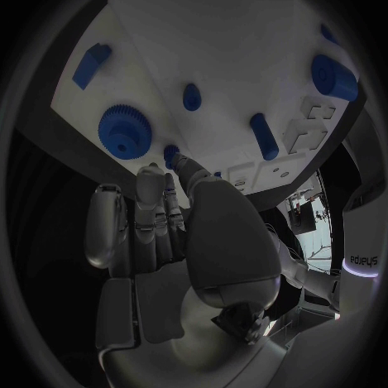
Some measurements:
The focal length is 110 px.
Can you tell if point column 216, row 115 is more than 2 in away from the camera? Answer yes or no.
yes
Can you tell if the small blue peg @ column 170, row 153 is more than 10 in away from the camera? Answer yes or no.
no
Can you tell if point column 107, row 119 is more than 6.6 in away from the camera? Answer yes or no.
no
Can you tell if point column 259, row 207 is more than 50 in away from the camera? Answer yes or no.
no
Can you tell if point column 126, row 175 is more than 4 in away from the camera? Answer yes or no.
yes
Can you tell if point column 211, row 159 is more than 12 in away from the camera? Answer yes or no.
no
